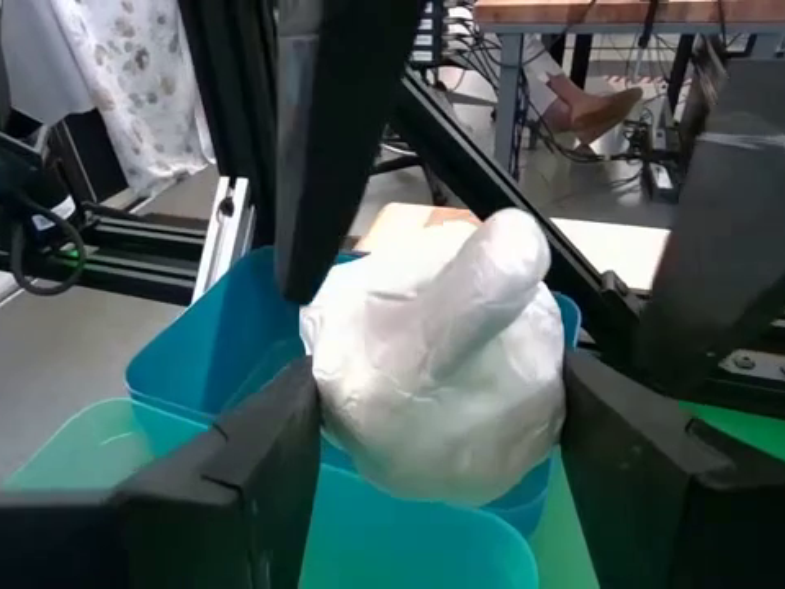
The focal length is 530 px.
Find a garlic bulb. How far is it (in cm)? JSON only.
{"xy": [439, 385], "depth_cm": 9.2}
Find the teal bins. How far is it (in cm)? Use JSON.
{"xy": [193, 352], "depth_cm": 26.9}
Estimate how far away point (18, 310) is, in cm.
174.3
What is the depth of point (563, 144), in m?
1.98
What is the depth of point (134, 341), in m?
1.55
